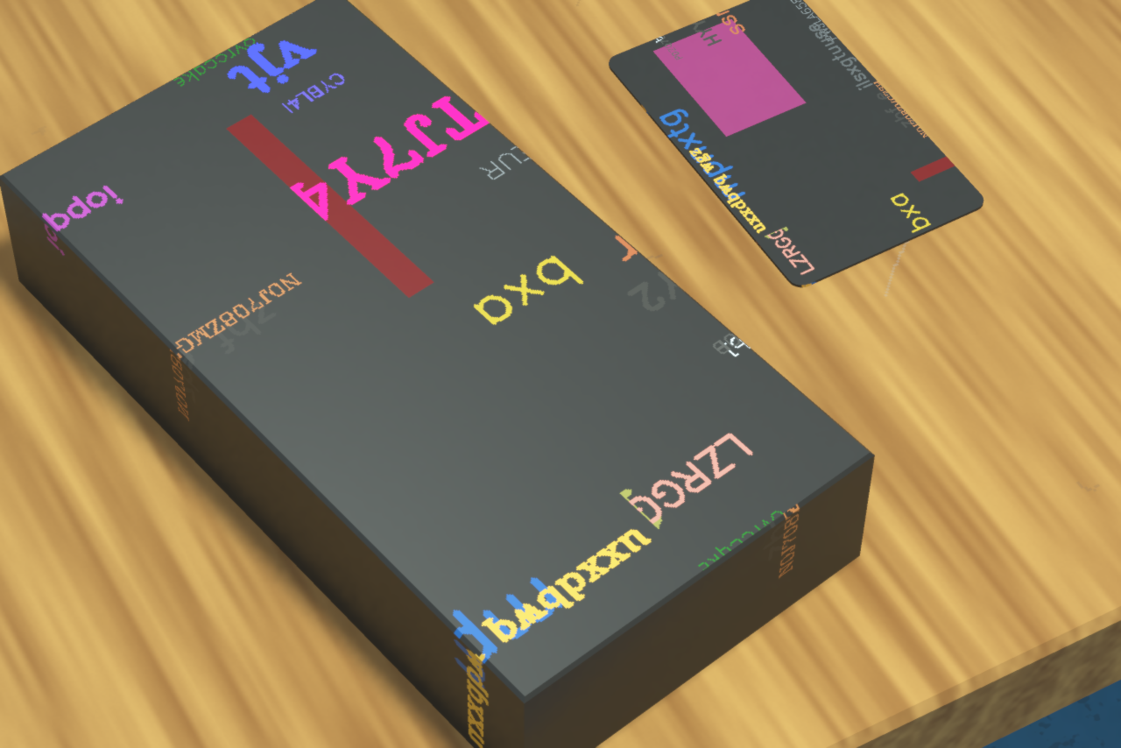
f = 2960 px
For this image, determine the depth of the spot at (200,174). [cm] Round it. Just the number. 65
Looking from the camera, how much further away is the card at pixel (795,137) than the spot at (673,590), in cm? Round it. Just the number. 13
Depth to the spot at (572,561), please. [cm] Round it. Just the number. 58
